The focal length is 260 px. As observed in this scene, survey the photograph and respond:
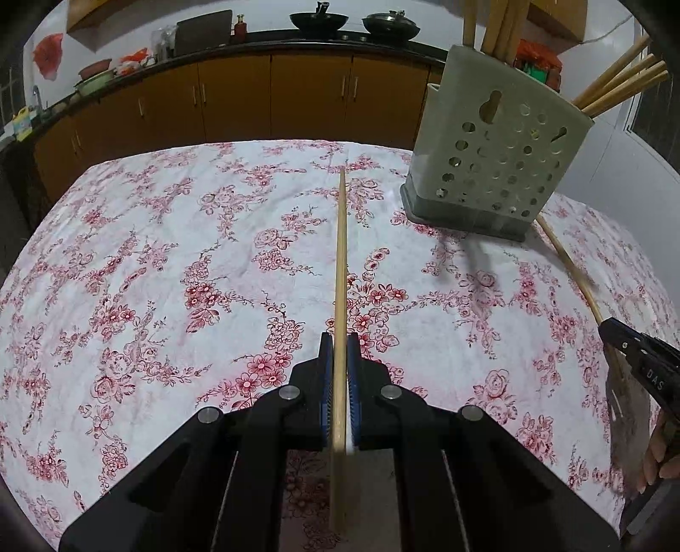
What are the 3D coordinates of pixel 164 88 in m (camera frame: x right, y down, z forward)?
(-0.917, -0.988, 0.874)

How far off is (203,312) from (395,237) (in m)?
0.14

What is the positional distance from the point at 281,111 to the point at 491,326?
4.401 feet

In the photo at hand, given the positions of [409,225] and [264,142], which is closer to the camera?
[409,225]

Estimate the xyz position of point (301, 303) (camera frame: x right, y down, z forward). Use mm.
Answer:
(-21, 15, 146)

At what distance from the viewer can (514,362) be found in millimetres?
130

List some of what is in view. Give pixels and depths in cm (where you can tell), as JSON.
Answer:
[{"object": "pale green perforated utensil holder", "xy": [493, 169], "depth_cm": 16.0}, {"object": "round table", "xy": [169, 254], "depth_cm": 15.8}, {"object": "wooden chopstick", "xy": [340, 254]}]

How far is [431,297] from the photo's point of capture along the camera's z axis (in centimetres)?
15.7

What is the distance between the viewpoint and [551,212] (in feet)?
0.90

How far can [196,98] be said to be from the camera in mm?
970

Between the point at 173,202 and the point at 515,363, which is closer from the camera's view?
the point at 515,363

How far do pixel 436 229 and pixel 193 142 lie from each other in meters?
1.50

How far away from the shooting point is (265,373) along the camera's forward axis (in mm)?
118

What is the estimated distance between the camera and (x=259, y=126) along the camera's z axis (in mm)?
1160

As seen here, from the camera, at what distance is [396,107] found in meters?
1.10

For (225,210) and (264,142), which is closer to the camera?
(225,210)

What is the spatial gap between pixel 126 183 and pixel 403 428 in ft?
1.12

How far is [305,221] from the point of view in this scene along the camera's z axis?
191 millimetres
